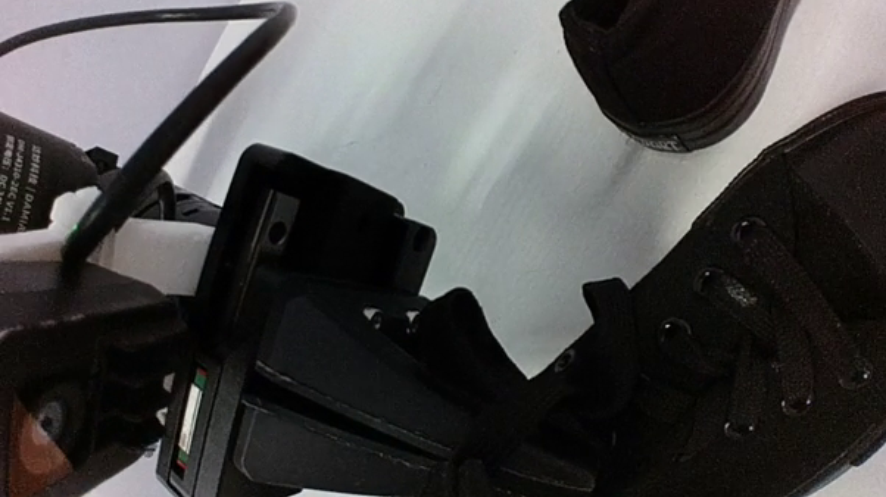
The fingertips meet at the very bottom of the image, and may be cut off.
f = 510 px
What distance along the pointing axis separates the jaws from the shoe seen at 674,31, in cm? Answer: 7.6
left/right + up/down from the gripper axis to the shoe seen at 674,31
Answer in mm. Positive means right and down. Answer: [58, -79]
